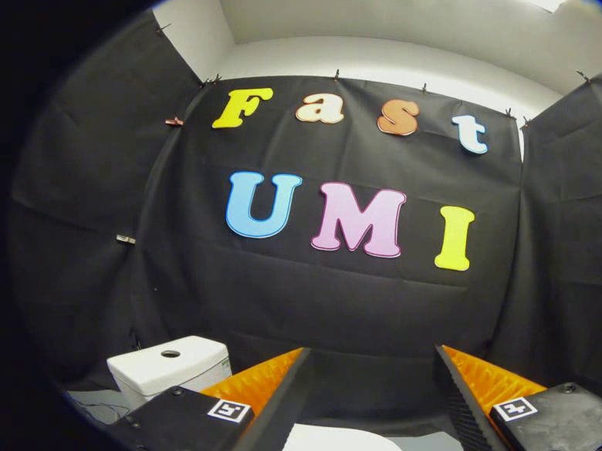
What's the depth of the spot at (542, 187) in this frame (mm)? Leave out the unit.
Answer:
732
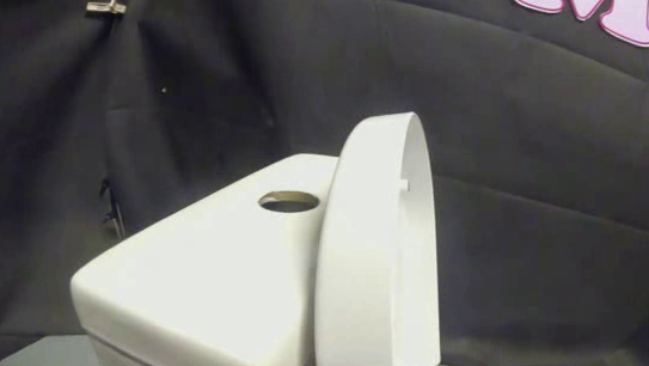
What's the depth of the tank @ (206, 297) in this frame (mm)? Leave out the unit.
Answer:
182
